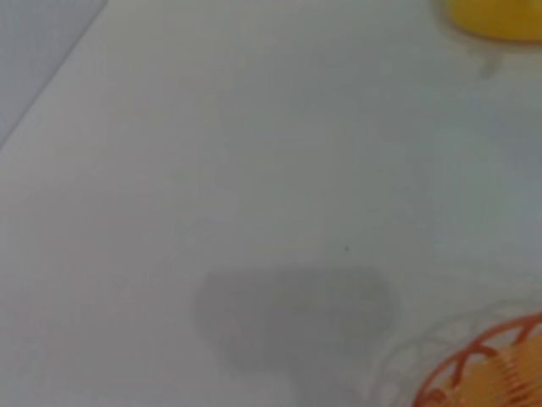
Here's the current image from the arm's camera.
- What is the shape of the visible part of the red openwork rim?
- The visible part of the rim is curved like an arc.
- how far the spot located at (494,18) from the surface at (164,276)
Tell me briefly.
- About 0.296 m, straight-line.
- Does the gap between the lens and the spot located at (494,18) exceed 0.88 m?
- nope
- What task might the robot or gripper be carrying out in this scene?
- Possibly tabletop object handling
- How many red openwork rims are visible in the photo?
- There is one red openwork rim visible.
